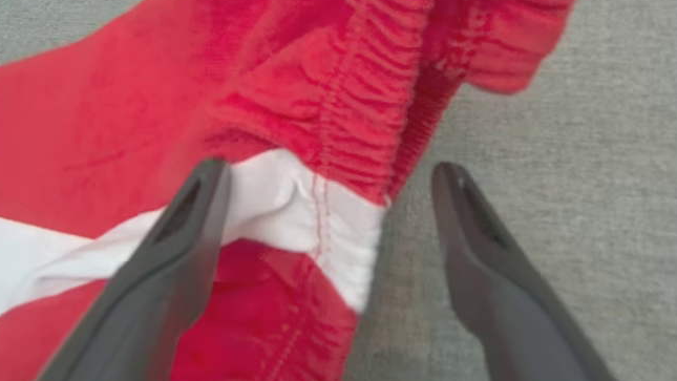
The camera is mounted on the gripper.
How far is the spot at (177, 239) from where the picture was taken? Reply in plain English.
From the look of it, the spot at (177, 239) is 8.3 centimetres from the camera.

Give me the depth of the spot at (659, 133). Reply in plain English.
The range from the camera to the spot at (659, 133) is 14.8 centimetres.

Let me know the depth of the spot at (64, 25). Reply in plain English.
Relative to the camera, the spot at (64, 25) sits at a depth of 22.3 centimetres.

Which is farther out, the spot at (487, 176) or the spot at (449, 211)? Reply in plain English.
Of the spot at (487, 176) and the spot at (449, 211), the one sitting further away is the spot at (487, 176).

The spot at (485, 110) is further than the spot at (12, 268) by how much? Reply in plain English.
Along the depth axis, the spot at (485, 110) lies beyond the spot at (12, 268) by 2.8 centimetres.

